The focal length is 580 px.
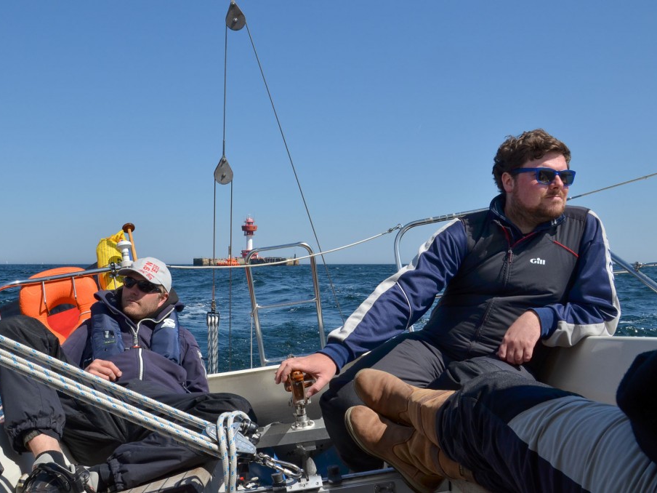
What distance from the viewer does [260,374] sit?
114 inches

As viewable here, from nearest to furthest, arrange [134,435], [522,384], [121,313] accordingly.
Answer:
[522,384] → [134,435] → [121,313]

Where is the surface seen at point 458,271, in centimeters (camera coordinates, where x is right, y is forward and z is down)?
(48, 216, 9)

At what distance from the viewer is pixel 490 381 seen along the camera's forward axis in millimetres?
1257

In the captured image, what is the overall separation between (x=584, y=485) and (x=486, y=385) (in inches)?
12.9

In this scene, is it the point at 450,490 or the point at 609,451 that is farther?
the point at 450,490

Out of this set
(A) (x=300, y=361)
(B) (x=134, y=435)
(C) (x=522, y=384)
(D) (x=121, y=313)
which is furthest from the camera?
(D) (x=121, y=313)

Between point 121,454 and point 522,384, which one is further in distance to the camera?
point 121,454

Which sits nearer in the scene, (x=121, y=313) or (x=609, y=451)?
(x=609, y=451)

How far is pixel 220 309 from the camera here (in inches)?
410

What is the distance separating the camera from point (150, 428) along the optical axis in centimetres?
141

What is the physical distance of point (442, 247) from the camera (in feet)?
6.98

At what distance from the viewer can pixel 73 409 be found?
208cm

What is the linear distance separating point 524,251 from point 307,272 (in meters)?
27.1

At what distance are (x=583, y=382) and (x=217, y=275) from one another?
25.5 metres

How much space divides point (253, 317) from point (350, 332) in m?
1.74

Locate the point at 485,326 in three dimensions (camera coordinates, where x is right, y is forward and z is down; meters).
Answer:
(0.54, 2.03, 0.28)

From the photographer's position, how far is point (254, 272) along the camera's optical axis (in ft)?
78.6

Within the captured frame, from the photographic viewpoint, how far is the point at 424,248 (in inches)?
84.8

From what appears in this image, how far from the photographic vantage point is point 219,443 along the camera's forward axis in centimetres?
142

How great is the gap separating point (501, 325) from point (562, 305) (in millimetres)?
260

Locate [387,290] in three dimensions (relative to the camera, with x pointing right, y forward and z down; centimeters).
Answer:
(20, 205, 15)

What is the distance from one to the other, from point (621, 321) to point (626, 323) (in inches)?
13.9
